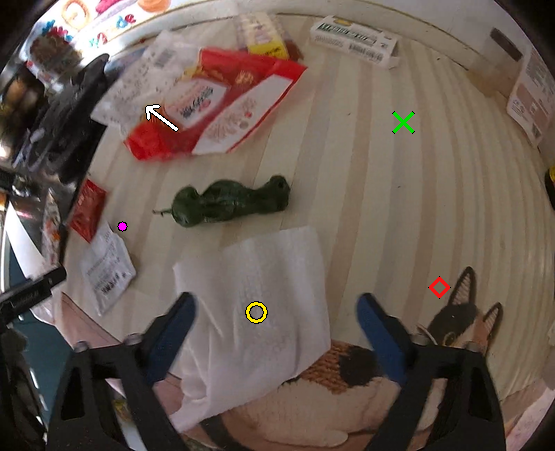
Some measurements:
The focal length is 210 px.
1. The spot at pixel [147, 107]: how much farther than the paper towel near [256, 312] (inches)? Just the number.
1.4
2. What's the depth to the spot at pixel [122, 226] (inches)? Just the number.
6.6
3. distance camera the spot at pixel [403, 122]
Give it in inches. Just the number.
6.0
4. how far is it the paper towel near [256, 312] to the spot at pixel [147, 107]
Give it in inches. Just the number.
9.3
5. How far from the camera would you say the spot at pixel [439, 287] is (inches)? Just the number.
5.2
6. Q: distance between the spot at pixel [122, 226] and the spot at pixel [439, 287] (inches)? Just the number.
11.4
